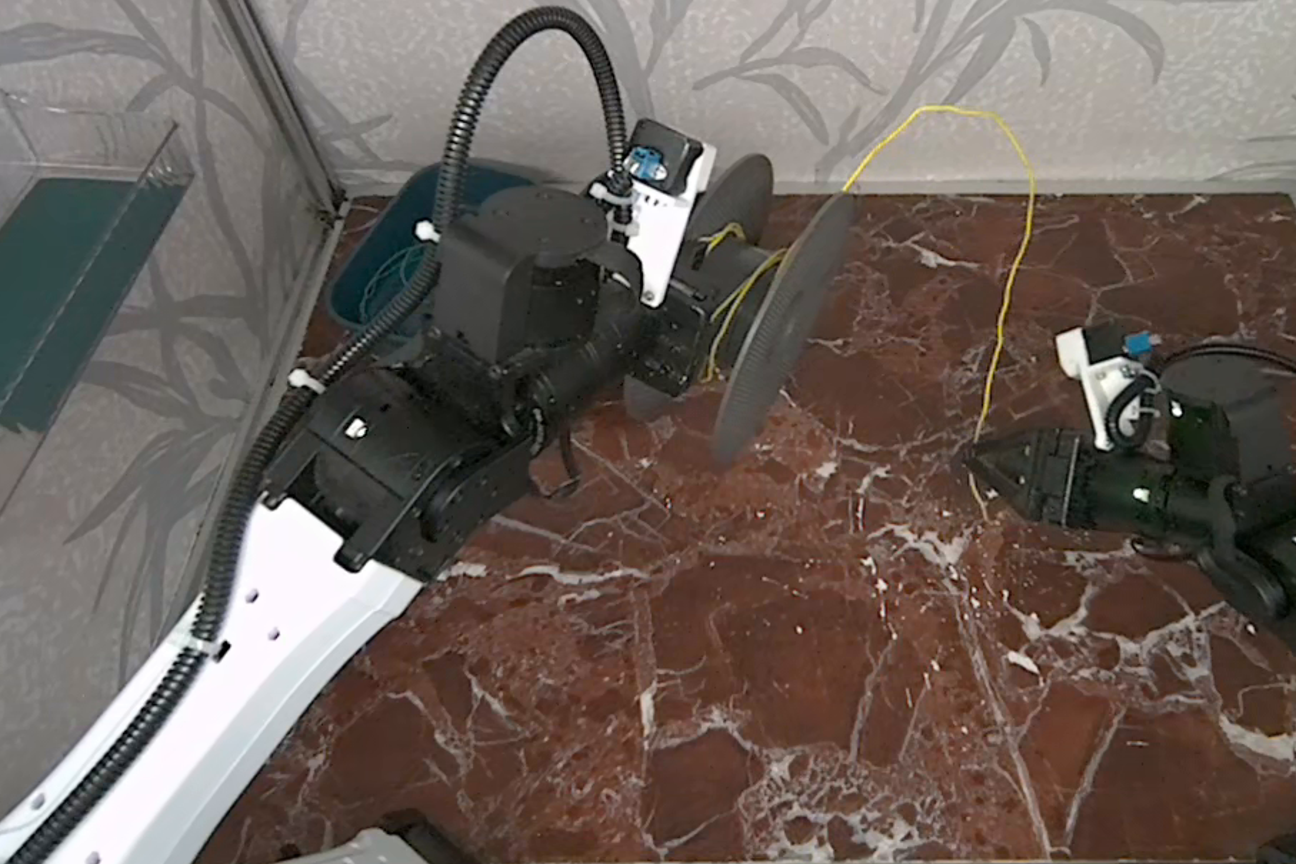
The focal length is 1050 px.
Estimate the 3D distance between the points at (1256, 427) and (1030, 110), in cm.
65.1
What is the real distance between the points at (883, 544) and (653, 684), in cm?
23.7
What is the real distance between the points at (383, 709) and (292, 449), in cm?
52.2
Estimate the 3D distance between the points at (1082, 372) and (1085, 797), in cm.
34.7
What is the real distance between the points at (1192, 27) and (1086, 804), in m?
0.770
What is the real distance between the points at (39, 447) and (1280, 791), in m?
0.911
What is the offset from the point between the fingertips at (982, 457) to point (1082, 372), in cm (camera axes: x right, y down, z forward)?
6.0, -7.0, -5.6
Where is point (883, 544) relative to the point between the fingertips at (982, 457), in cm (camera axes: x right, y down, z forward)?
-6.0, 10.6, 15.8
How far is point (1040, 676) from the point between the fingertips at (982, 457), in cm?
22.1
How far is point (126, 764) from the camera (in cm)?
38.8
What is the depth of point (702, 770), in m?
0.835
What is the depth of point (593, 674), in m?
0.881
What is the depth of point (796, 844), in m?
0.800
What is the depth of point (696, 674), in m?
0.880
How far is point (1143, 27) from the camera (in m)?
1.119
